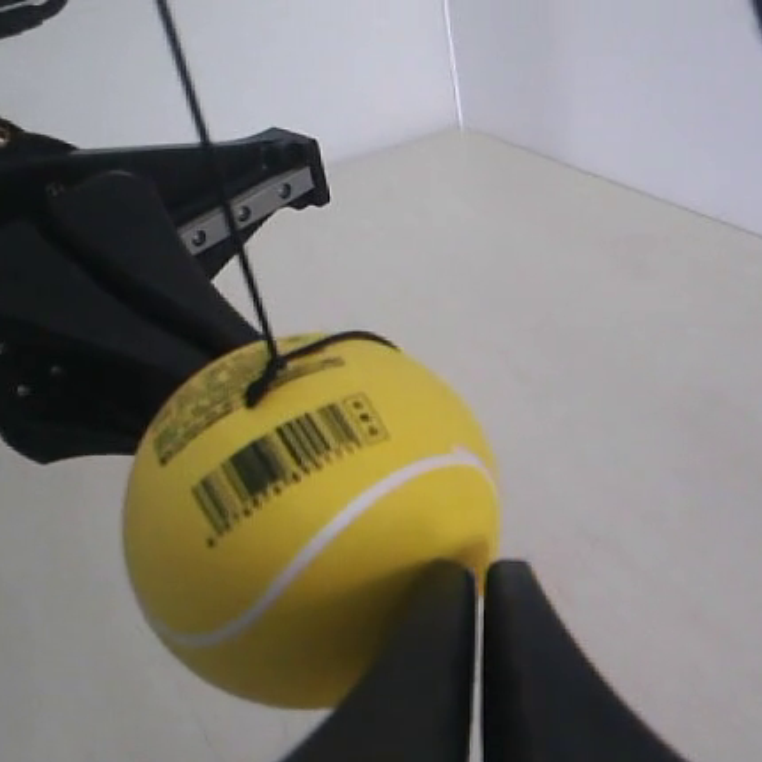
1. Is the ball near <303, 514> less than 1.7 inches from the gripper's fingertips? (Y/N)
Y
